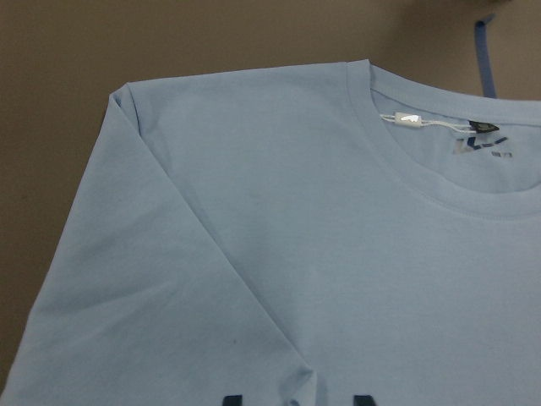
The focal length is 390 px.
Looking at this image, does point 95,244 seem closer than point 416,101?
Yes

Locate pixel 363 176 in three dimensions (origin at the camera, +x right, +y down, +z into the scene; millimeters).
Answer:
(59, -18, 247)

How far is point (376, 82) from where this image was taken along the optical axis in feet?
0.921

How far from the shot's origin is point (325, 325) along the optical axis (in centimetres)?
20.7

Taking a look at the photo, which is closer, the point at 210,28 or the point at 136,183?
the point at 136,183

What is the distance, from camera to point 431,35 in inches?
12.07

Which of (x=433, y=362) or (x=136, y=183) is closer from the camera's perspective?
(x=433, y=362)

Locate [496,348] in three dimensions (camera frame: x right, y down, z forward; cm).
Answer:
(12.3, 7.8, 21.3)

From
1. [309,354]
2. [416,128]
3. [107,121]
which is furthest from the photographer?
[416,128]

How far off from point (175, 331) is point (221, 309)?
2.5 cm

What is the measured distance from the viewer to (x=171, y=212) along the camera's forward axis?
223 mm

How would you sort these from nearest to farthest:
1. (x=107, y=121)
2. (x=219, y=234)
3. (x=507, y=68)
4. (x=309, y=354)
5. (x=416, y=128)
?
(x=309, y=354) → (x=219, y=234) → (x=107, y=121) → (x=416, y=128) → (x=507, y=68)

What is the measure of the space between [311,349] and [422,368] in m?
0.059

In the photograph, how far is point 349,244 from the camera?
22.7 cm

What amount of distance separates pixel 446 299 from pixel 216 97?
0.613 feet

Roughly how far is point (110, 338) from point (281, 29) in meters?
0.236

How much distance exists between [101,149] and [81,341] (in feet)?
0.357

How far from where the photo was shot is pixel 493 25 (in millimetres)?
320

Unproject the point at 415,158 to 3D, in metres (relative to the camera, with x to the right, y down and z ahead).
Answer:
(0.095, -0.031, 0.258)

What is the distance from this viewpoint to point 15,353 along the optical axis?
0.186 m

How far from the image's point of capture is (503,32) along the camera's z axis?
12.54 inches

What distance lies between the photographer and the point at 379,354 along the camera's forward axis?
204 millimetres

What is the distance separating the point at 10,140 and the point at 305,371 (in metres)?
0.211
